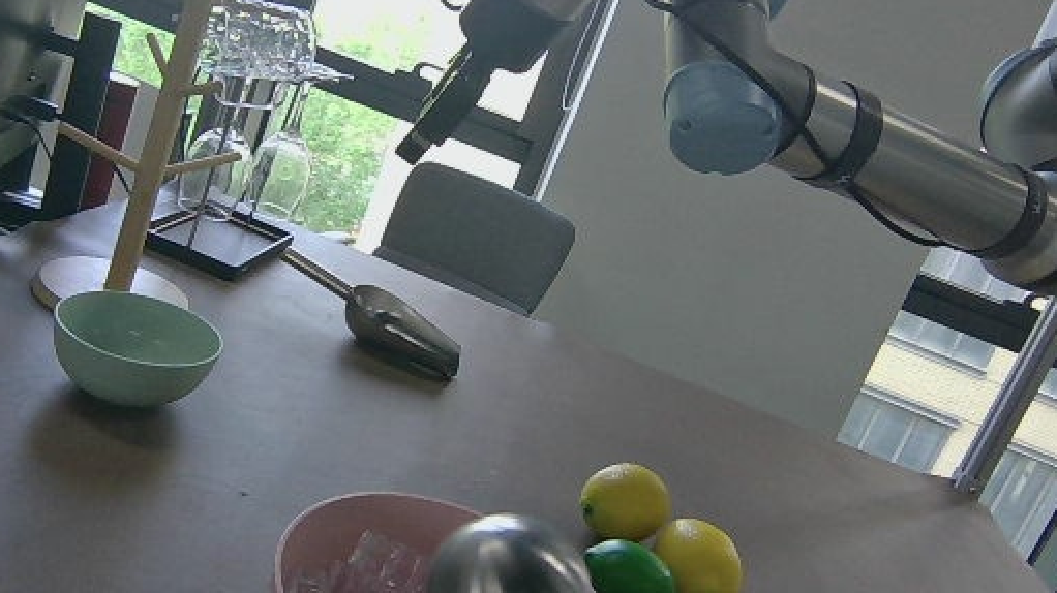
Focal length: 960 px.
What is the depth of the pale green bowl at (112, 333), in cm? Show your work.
True size ~ 13.0 cm
Edge pixels: (56, 349), (220, 349)
Size in the image = 220 - 56 = 164 px
Depth = focal length * true size / size in the image = 960 * 13.0 / 164 = 76.1 cm
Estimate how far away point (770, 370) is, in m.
2.404
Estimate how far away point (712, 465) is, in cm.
108.5
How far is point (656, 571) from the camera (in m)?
0.717
